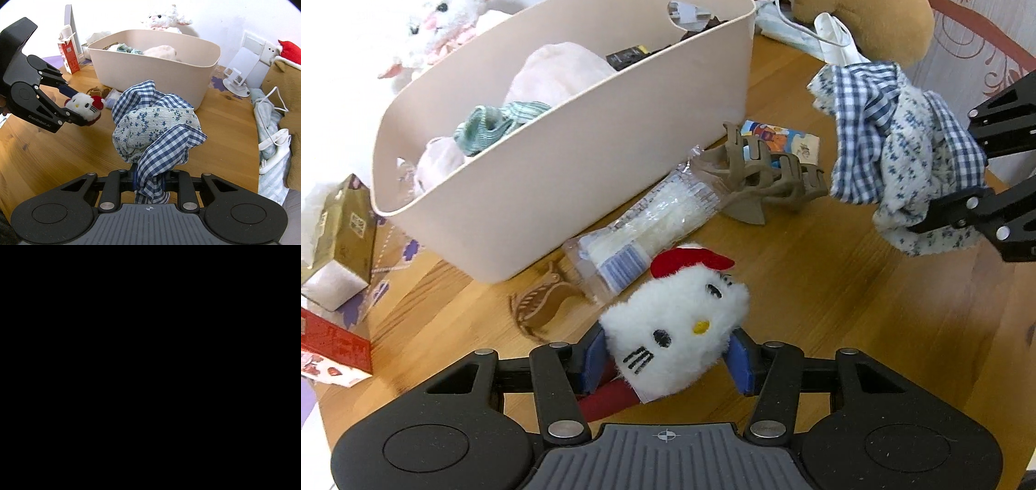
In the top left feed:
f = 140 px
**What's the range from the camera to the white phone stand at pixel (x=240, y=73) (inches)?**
about 11.7 inches

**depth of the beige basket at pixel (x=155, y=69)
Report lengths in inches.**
about 8.7 inches

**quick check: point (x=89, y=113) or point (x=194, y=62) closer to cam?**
point (x=89, y=113)

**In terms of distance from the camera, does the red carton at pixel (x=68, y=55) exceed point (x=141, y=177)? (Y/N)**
Y

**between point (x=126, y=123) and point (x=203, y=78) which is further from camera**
point (x=203, y=78)

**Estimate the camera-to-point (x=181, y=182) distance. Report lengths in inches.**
about 3.1 inches

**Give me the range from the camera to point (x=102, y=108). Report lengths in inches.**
about 8.9 inches

